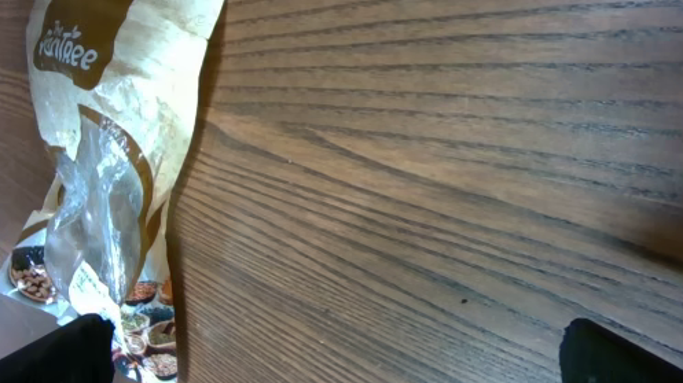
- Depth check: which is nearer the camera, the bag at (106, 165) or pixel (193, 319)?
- The bag at (106, 165).
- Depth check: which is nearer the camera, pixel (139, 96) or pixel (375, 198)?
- Pixel (375, 198).
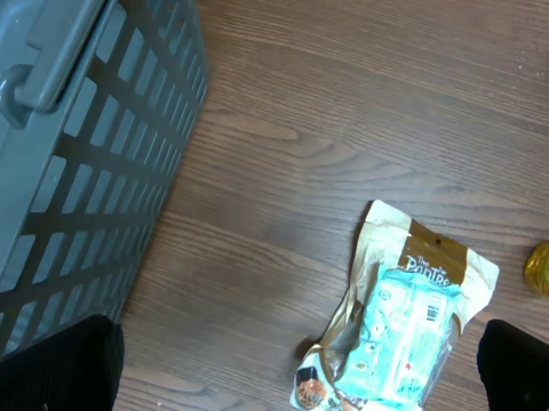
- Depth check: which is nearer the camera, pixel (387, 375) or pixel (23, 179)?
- Pixel (23, 179).
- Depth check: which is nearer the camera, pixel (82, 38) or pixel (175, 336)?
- Pixel (82, 38).
